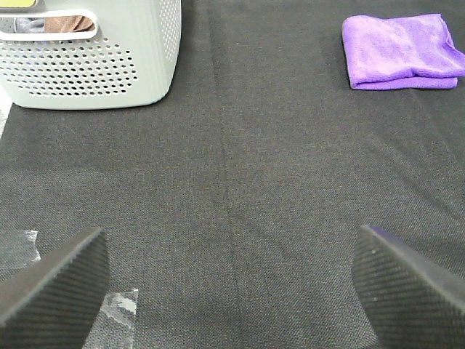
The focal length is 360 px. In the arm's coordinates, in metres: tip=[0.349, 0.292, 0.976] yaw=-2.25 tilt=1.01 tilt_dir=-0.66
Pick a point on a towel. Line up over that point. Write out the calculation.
Towel: pixel (404, 52)
Where the gripper would land: (233, 348)
Offset right in the picture ~ 0.223 m
Offset up in the picture ~ 0.345 m
Picture right, in the arm's axes = (cos(yaw), sin(yaw)) = (cos(-2.25), sin(-2.25)) = (-0.628, -0.778)
Picture up, in the arm's axes = (-sin(yaw), cos(yaw)) = (0.778, -0.628)
Move = offset right * picture right + offset up * picture up = 0.223 * (-0.628, -0.778) + 0.345 * (0.778, -0.628) = (0.128, -0.390) m
Target = tip + move = (0.349, 0.292) + (0.128, -0.390) = (0.477, -0.098) m
Distance to move = sqrt(0.128**2 + (-0.390)**2) = 0.410 m
Lined up before moving (within 0.02 m)? 0.410 >= 0.02, so no
